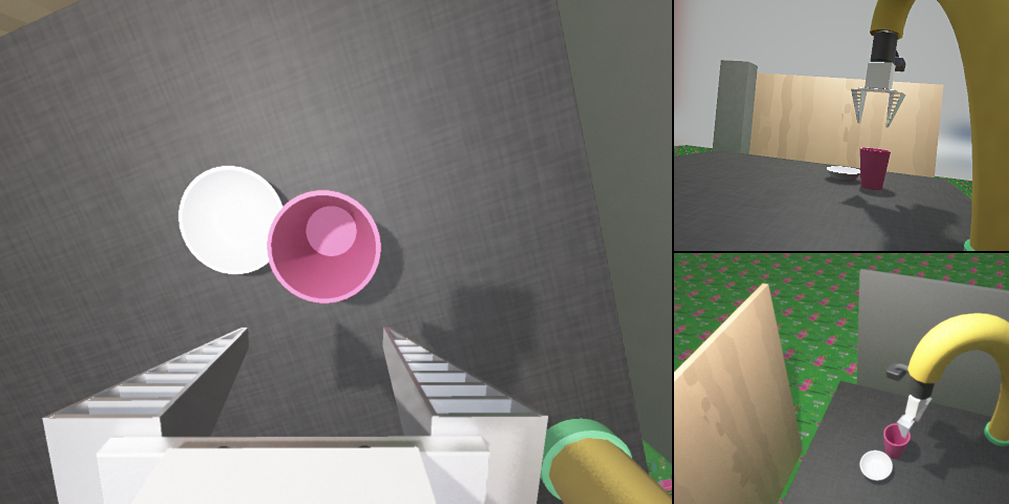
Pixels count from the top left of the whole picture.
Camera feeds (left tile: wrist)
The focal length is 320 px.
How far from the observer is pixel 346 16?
27.1 cm

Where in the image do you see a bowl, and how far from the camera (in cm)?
[229, 219], 30.6 cm

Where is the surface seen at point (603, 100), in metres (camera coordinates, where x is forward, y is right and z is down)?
(0.570, 0.482, -0.272)

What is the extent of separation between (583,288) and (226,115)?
1.239 feet

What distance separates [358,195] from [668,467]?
1590mm

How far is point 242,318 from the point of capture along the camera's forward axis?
1.080 feet

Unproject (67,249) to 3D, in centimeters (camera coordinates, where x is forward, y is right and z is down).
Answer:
(32.3, -27.6, -0.3)

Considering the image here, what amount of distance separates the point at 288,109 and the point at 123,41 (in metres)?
0.157

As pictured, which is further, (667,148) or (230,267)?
(667,148)

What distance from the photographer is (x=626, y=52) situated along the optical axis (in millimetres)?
500

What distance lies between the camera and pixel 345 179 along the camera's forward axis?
29.7 cm

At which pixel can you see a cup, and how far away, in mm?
[324, 245], 307 mm

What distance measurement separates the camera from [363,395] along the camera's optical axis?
340mm

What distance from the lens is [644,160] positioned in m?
0.527

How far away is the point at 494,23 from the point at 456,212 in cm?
15.9

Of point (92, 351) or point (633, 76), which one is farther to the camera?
point (633, 76)

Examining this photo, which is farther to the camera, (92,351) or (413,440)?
(92,351)

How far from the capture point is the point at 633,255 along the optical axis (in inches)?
24.15

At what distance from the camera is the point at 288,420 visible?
0.350m
